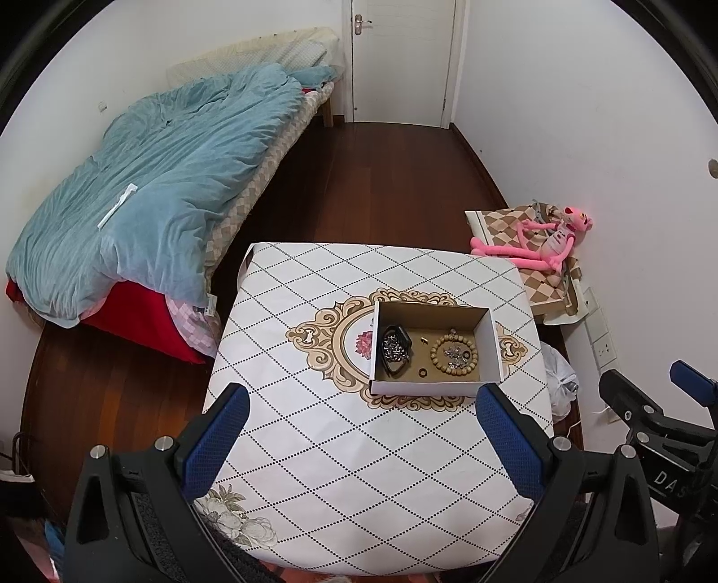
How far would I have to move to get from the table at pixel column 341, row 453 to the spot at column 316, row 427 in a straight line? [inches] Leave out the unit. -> 2.1
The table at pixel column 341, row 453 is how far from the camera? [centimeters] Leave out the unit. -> 34.2
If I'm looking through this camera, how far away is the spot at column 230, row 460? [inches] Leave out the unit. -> 12.8
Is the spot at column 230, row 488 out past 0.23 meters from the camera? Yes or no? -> yes
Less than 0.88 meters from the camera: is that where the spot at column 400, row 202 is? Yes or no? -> no
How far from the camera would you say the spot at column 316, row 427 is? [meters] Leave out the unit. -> 0.363
